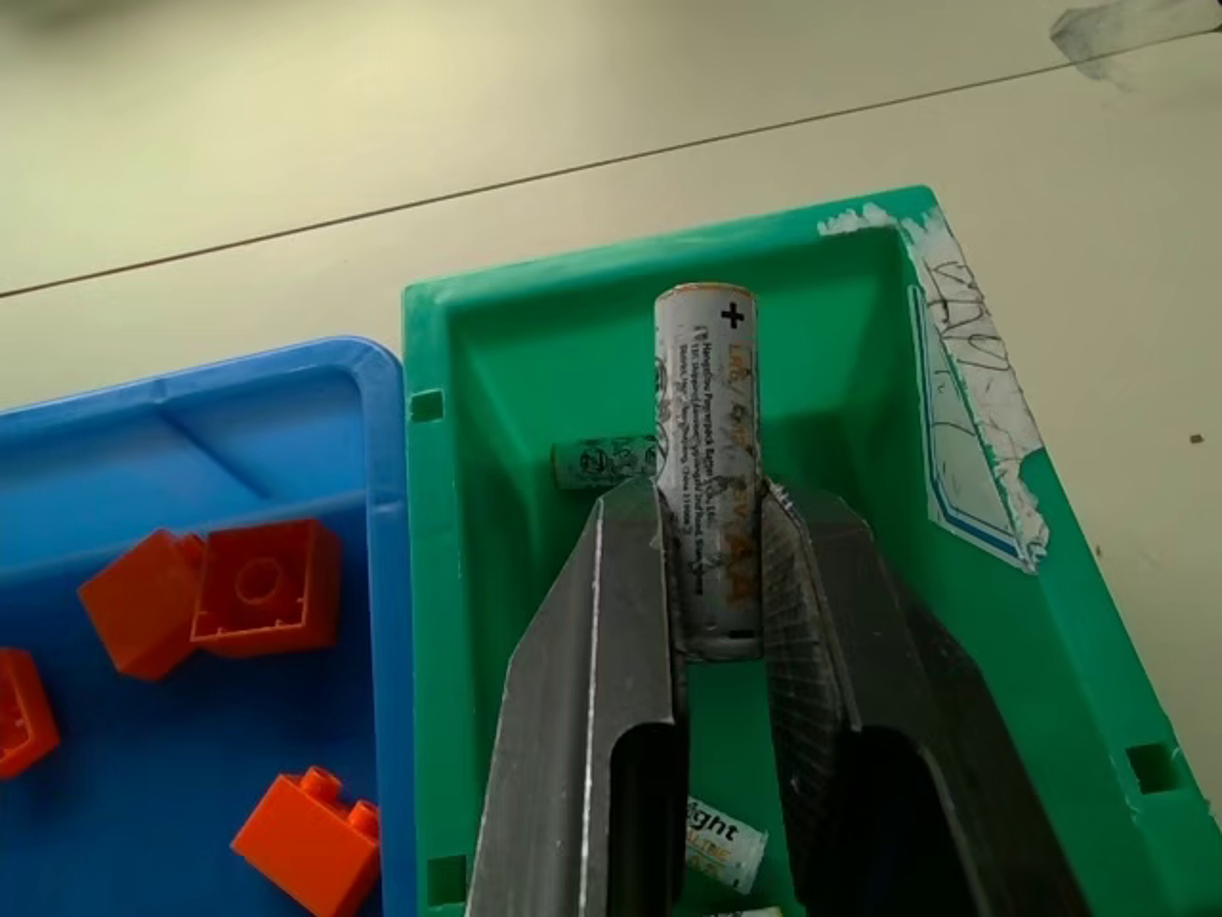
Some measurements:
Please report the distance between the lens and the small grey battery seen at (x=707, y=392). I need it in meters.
0.095 meters
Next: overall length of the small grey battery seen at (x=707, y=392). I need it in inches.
1.9 inches
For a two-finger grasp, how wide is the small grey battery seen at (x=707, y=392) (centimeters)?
1.2 centimeters
